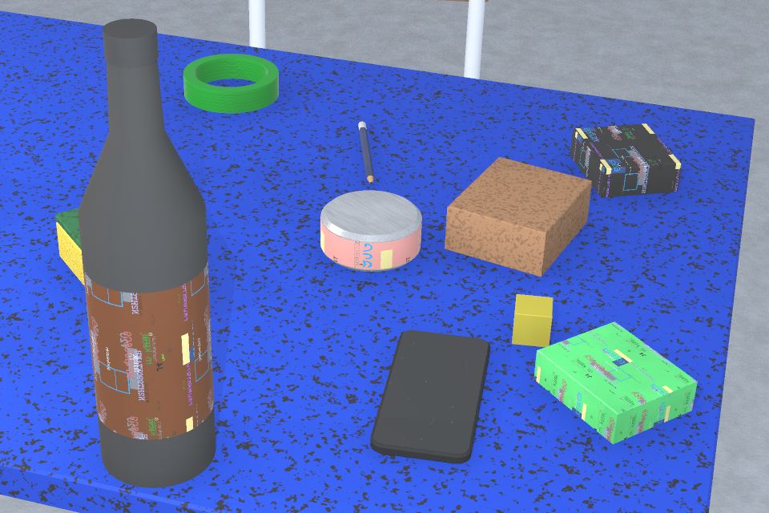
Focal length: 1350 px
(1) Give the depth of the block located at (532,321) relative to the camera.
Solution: 1.01m
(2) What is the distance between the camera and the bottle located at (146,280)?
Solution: 0.79m
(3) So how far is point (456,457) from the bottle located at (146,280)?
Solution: 0.25m
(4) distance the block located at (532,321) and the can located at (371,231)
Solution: 0.16m
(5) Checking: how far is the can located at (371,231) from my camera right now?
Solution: 1.10m
